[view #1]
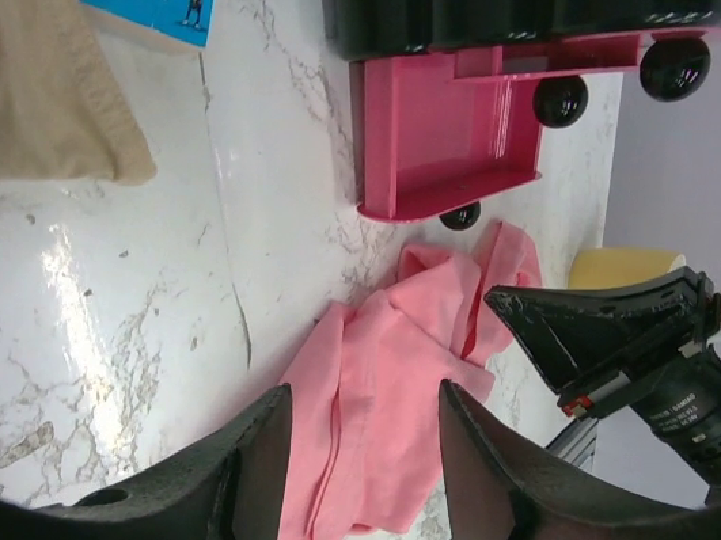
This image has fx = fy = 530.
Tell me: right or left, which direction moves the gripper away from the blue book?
right
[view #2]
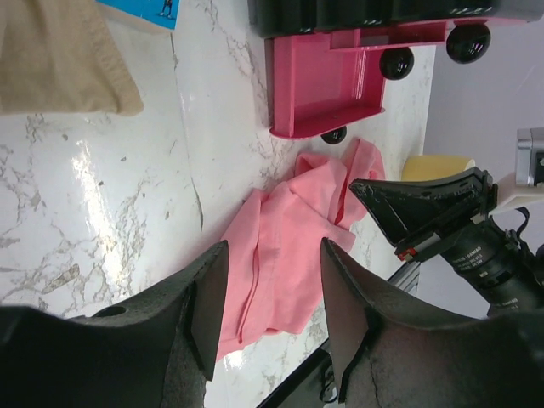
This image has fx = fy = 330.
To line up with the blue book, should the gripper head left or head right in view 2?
left
